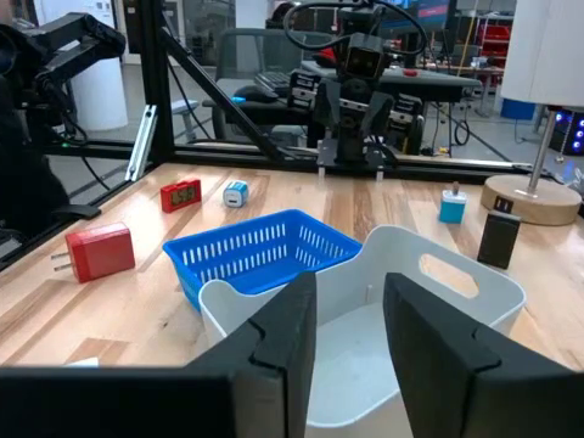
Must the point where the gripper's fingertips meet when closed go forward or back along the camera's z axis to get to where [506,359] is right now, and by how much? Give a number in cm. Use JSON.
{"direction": "back", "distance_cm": 4.9}

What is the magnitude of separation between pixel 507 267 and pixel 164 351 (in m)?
0.378

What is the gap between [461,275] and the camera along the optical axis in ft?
1.417

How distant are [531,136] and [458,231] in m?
5.172

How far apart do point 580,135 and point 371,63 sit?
506.3 cm

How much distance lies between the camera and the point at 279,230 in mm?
434

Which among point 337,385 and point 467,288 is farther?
point 467,288

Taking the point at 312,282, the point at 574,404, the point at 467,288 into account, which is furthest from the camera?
the point at 467,288

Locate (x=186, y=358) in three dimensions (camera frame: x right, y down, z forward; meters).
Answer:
(-0.083, 0.110, 0.316)

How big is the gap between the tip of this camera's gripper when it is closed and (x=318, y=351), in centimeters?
23.0

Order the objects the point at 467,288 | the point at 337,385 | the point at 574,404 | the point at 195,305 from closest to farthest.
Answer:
the point at 574,404, the point at 337,385, the point at 195,305, the point at 467,288

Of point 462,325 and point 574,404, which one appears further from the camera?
point 462,325

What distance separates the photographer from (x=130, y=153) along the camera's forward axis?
0.785 metres

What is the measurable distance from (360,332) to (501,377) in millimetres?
299

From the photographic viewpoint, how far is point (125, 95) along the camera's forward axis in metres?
5.043

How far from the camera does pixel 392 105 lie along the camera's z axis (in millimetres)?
530

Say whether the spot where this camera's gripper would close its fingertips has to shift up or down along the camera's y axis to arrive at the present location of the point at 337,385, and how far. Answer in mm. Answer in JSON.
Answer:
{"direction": "down", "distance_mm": 104}

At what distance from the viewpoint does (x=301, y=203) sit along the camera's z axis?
24.00 inches

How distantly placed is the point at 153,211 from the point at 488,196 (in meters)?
0.512

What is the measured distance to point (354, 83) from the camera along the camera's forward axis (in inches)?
21.13

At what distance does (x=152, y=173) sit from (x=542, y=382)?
2.429 ft

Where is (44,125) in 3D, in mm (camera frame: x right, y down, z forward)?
(-483, -182, 795)

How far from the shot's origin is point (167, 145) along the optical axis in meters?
0.772

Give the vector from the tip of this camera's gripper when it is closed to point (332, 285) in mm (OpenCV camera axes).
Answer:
(19, 38, 232)

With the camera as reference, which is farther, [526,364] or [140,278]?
[140,278]

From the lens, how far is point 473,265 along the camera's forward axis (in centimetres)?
29.7

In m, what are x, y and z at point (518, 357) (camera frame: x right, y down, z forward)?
(0.036, 0.022, 0.059)
